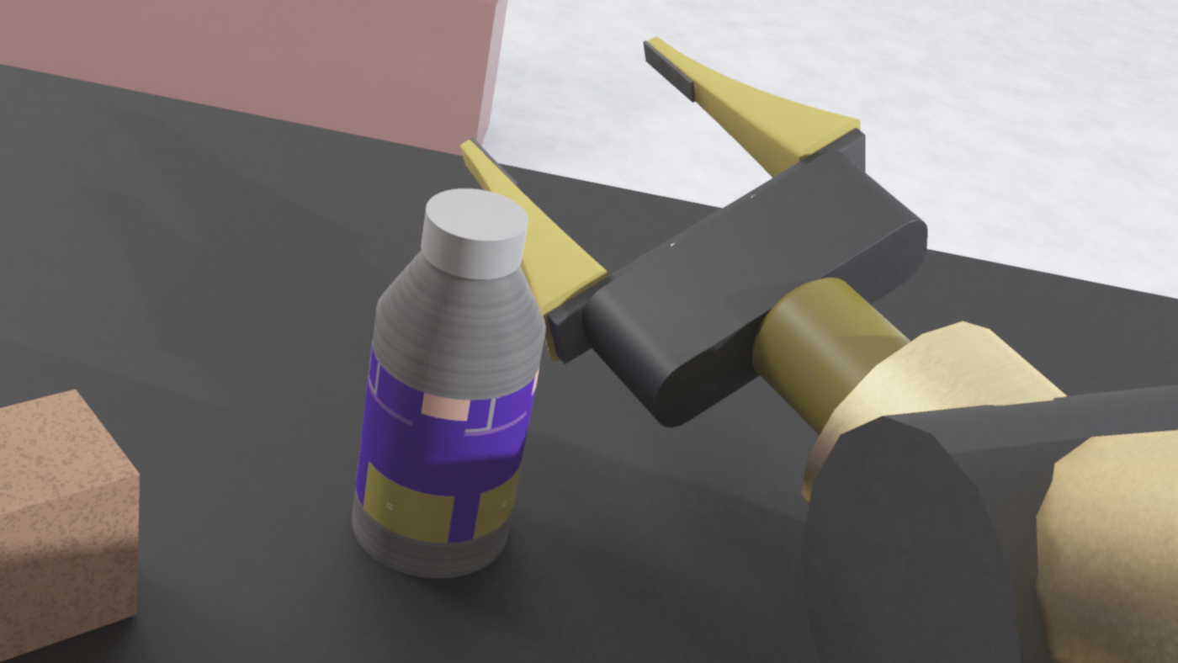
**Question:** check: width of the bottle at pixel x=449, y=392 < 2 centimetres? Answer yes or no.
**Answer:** no

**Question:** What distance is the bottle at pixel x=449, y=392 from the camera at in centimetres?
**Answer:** 46.2

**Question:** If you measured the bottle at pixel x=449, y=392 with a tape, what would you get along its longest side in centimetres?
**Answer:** 12.6

